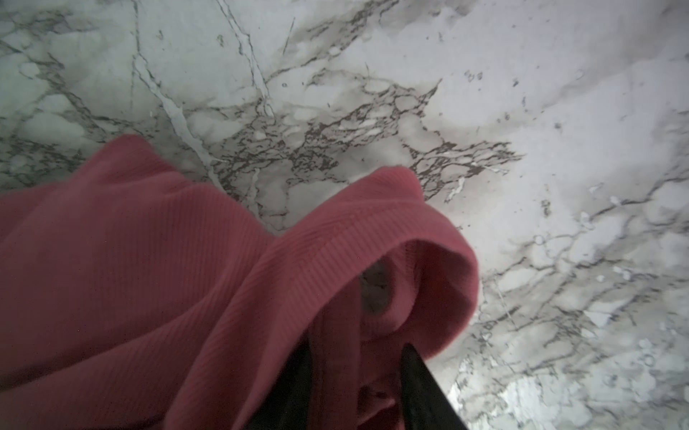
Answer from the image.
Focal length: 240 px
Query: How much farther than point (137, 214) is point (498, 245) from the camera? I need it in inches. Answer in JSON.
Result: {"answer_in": 1.7}
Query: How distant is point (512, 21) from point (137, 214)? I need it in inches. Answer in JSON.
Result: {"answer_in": 7.8}
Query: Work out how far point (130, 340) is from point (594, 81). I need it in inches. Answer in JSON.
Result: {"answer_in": 9.4}
